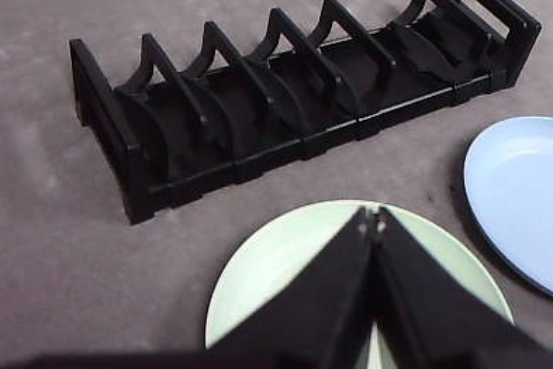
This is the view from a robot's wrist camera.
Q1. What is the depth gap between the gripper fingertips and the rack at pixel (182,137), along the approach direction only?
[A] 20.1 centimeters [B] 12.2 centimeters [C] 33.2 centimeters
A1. C

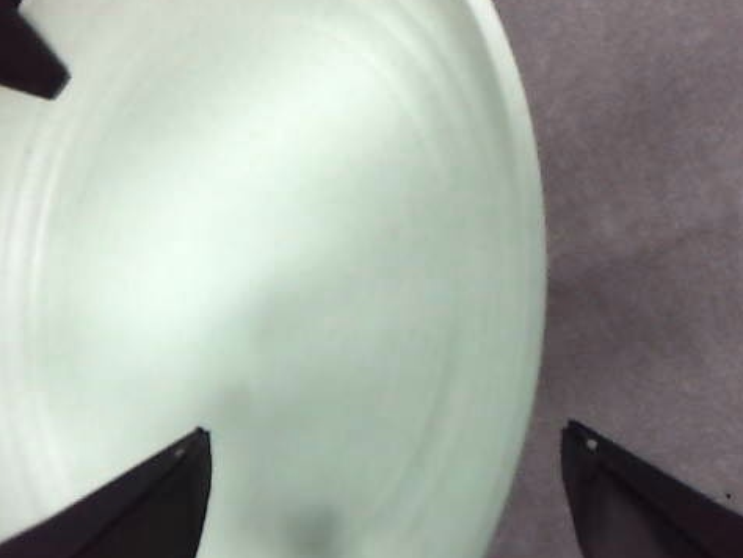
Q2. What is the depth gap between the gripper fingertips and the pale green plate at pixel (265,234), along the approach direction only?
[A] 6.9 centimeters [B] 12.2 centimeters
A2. A

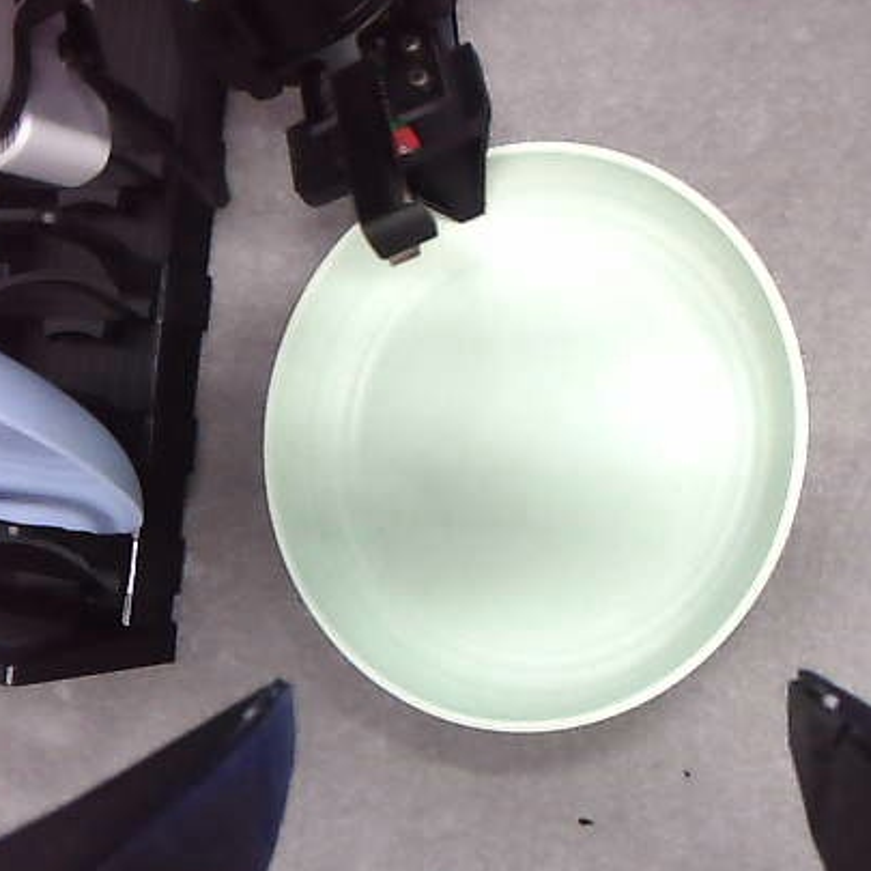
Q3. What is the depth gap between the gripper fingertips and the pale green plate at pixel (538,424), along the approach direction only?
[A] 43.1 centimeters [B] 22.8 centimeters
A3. B

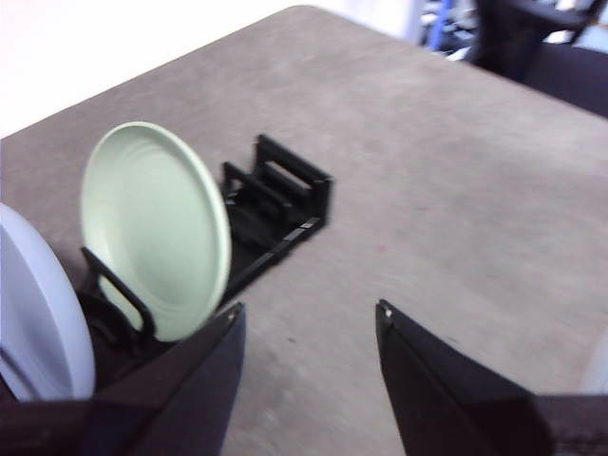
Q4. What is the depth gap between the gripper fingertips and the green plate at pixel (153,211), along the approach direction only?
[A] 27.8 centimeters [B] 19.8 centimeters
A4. A

